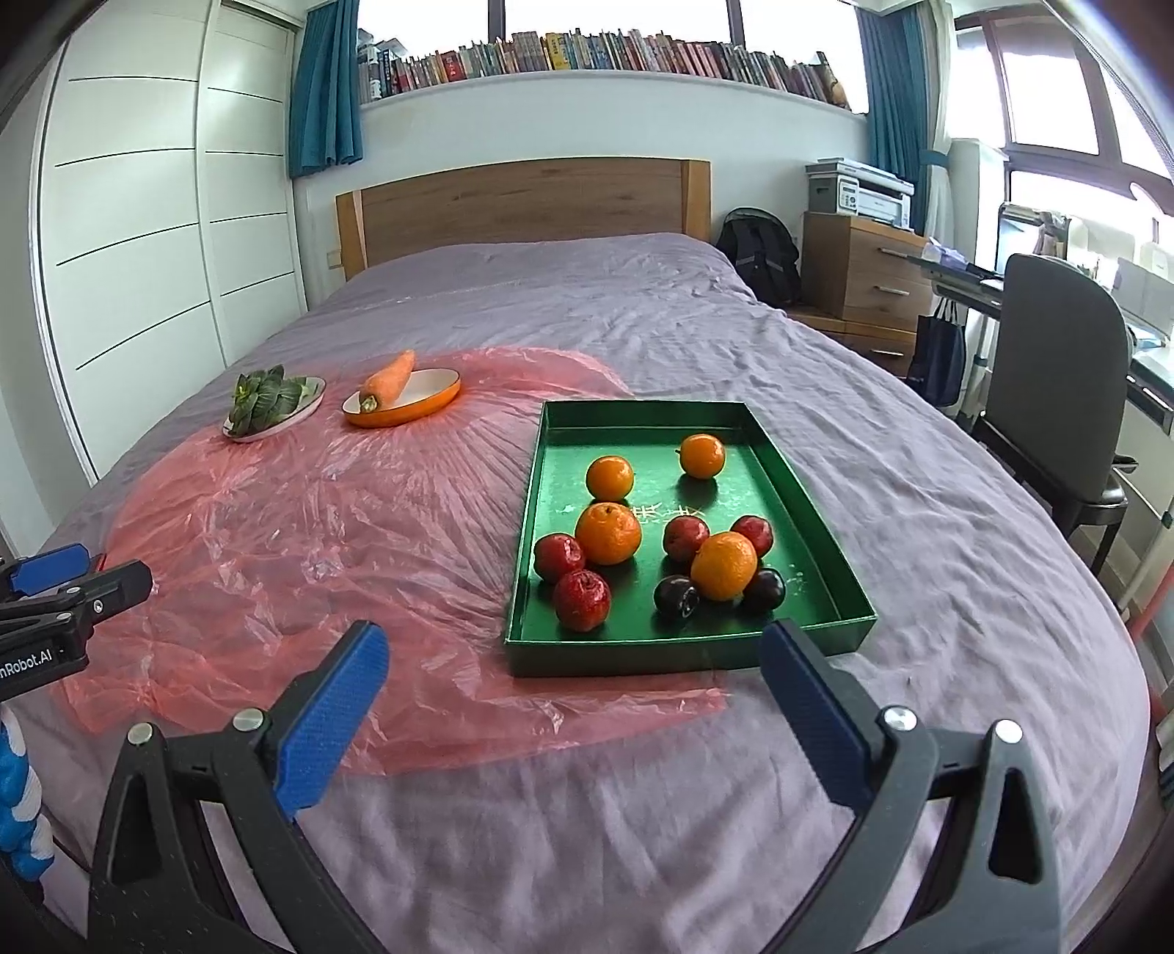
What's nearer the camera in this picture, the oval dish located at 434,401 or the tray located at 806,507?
the tray
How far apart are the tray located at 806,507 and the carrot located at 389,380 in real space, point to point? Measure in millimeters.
about 522 mm
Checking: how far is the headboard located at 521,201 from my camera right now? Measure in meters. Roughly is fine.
about 1.51 m
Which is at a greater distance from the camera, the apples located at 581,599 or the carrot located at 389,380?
the carrot
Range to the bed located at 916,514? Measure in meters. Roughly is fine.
about 0.32 m
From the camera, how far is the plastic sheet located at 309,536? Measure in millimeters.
about 342 mm
